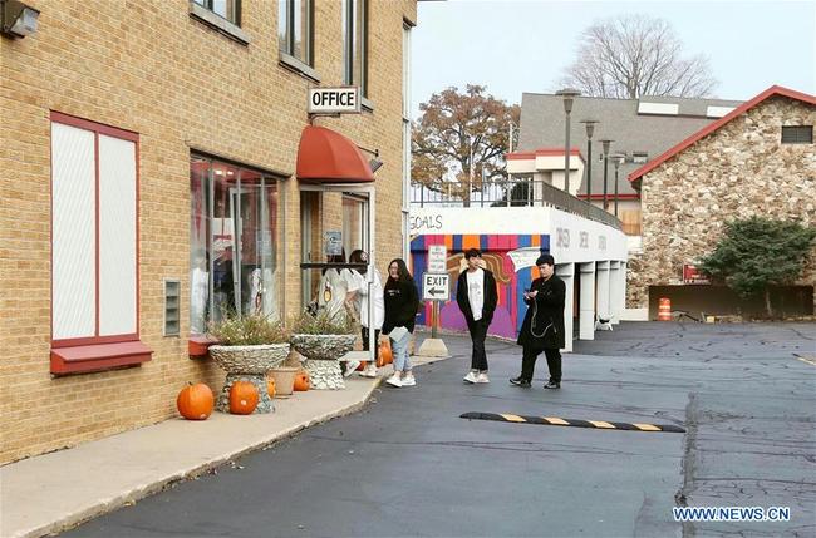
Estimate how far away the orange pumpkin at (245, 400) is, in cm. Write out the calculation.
Endpoints: (243, 380), (243, 415)
Real size ≈ 34.0 cm
Size in pixels = 415 − 380 = 35 px
Focal length ≈ 1080 px
Distance from the camera = focal length × real size / size in pixels = 1080 × 34.0 / 35 = 1049.1 cm
